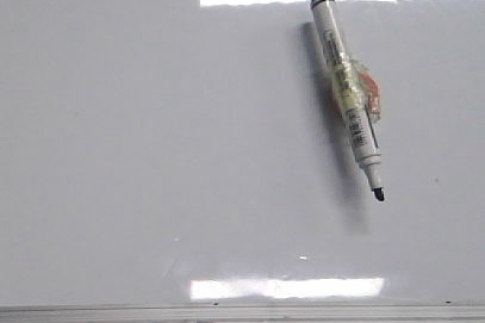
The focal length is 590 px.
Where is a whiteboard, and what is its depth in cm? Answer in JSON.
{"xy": [61, 140], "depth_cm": 36.2}
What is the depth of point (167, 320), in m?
0.34
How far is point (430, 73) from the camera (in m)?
0.39
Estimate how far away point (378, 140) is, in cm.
37.1
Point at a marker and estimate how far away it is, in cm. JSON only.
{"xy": [349, 98], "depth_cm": 35.0}
